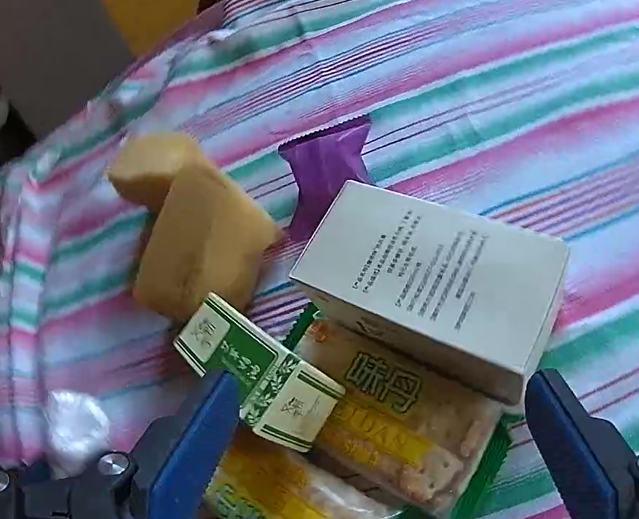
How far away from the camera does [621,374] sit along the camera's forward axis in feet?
0.487

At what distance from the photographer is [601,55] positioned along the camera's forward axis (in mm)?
229

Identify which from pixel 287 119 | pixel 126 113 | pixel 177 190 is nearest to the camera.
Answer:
pixel 177 190

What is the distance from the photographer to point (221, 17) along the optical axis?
39.1 centimetres

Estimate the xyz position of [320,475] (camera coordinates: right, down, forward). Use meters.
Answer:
(-0.002, 0.086, 0.164)

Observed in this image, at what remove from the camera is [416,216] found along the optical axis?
165mm

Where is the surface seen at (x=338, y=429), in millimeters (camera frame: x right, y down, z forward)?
(6, 67, 169)

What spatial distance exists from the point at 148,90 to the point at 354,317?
32.4 cm

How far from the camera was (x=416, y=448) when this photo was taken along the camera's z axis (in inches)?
6.03

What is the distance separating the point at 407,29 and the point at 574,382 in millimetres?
276

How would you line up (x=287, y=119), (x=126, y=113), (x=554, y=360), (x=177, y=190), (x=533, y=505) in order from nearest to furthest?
(x=533, y=505) < (x=554, y=360) < (x=177, y=190) < (x=287, y=119) < (x=126, y=113)

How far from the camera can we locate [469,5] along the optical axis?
0.973 feet

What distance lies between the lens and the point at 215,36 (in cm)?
35.4

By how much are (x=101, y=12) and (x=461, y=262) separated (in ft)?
3.155

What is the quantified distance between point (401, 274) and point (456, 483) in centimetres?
8.1

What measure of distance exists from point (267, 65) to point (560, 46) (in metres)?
0.229

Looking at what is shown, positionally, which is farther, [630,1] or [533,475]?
[630,1]

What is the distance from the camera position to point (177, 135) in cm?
25.5

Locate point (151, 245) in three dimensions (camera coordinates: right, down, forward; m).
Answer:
(-0.089, -0.007, 0.224)

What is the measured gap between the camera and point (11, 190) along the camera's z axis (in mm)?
429

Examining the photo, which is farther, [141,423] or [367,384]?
[141,423]

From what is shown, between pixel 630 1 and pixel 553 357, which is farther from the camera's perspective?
pixel 630 1

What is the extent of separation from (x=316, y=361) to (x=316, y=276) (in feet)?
0.132
